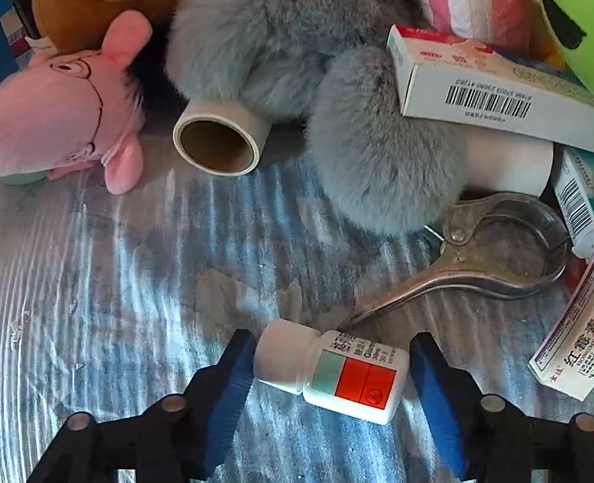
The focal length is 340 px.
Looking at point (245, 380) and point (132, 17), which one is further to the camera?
point (132, 17)

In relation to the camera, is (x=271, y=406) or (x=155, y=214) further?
(x=155, y=214)

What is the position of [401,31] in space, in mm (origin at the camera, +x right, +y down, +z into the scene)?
(38, -83, 109)

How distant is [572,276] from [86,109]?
247 millimetres

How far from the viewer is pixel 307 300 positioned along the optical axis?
138mm

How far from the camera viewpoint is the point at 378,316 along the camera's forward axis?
0.420 feet

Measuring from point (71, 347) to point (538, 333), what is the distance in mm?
225

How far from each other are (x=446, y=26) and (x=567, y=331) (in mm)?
136

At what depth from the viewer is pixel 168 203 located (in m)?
0.173

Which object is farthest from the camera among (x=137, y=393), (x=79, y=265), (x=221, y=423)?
(x=79, y=265)

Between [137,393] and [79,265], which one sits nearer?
[137,393]

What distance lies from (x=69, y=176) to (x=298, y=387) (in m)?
0.214

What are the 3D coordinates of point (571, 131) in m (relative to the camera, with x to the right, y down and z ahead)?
(0.113, -0.048, 0.101)

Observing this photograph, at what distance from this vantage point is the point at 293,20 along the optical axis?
0.365 feet

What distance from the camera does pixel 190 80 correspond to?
0.135m

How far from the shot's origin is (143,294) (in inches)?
5.85

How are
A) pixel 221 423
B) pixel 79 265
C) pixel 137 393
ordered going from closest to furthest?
pixel 221 423
pixel 137 393
pixel 79 265

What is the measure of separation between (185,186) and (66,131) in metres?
0.074

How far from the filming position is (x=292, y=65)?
0.419ft

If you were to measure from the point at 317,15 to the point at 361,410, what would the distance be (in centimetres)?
14.2

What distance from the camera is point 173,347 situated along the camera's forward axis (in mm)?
135

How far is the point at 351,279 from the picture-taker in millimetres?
140

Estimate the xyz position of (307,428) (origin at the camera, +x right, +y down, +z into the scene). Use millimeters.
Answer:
(3, 70, 113)
